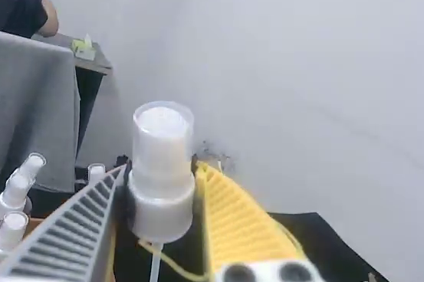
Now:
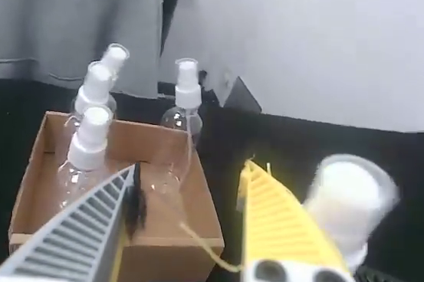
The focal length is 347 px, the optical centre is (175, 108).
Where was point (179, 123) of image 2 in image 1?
hidden
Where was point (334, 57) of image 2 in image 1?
[234, 144]
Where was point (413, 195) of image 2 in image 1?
hidden
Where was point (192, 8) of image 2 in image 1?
[111, 96]
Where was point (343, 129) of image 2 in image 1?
hidden
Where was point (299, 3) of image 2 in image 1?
[203, 98]
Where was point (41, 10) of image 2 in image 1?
out of view
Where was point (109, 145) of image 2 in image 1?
hidden
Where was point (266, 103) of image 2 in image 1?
hidden
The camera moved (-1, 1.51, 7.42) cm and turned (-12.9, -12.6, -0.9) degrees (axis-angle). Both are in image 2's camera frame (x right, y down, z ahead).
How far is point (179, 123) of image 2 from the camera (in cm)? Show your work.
Match in image 1: hidden, so can't triangulate
Estimated depth ≈ 33.3 cm
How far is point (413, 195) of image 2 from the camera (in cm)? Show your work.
Match in image 1: hidden, so can't triangulate
Estimated depth ≈ 52.7 cm
